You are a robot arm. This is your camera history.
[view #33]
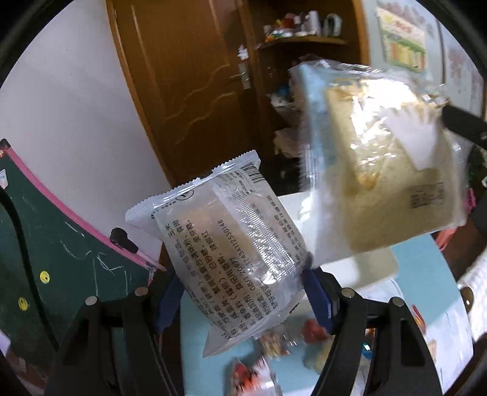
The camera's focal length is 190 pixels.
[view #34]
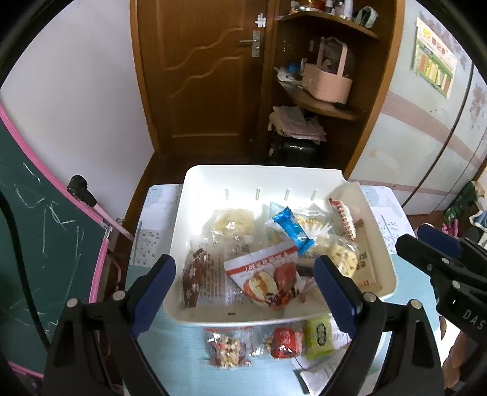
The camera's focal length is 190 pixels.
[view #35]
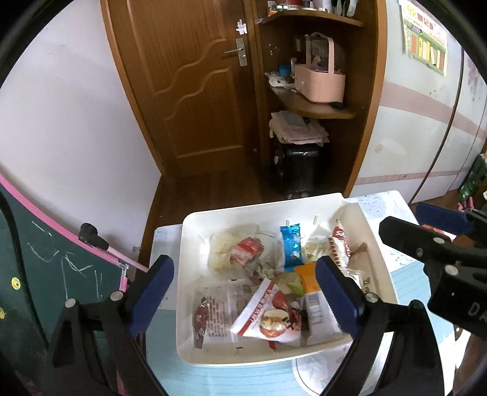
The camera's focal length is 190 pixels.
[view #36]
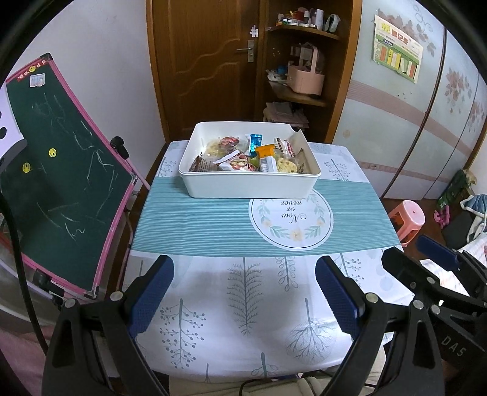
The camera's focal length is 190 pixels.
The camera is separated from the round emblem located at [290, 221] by 41 centimetres.
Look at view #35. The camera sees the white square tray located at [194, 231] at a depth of 33 centimetres.
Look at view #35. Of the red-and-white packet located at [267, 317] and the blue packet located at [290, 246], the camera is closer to the red-and-white packet.
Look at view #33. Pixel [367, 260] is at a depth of 31 centimetres.
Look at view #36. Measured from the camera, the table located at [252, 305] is 29 centimetres away.
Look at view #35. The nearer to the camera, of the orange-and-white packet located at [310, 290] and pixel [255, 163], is the orange-and-white packet located at [310, 290].
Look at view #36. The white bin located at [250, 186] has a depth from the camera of 40 centimetres.
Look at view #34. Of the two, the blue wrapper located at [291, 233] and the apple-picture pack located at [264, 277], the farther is the blue wrapper.
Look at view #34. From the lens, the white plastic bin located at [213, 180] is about 33 centimetres away.
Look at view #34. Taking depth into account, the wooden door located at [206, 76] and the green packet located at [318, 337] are 135 centimetres apart.
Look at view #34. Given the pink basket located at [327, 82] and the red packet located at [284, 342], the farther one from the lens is the pink basket.
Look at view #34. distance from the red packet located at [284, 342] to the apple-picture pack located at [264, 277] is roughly 10 centimetres
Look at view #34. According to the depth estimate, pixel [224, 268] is 24 centimetres from the camera.
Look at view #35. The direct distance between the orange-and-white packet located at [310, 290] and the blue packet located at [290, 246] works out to 8 centimetres.
